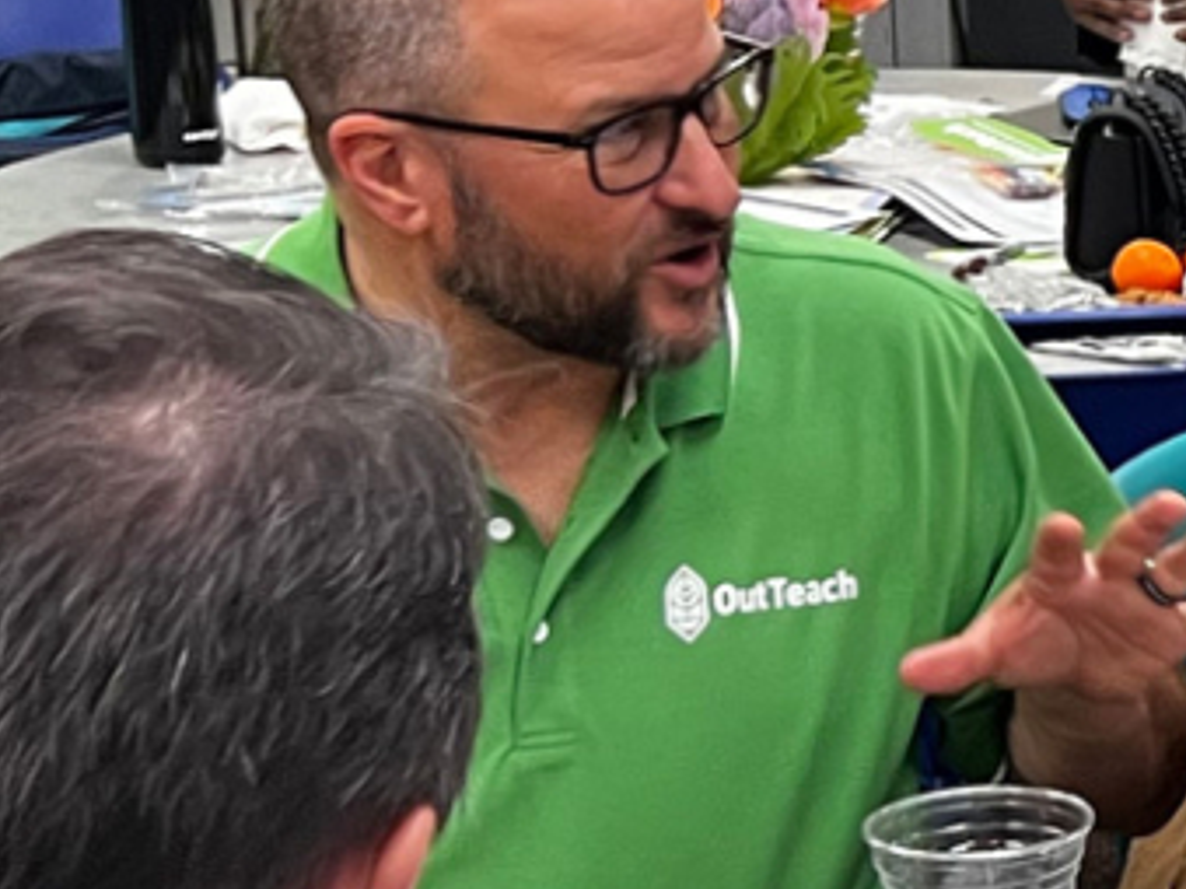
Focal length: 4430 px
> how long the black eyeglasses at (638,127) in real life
About 0.18 m
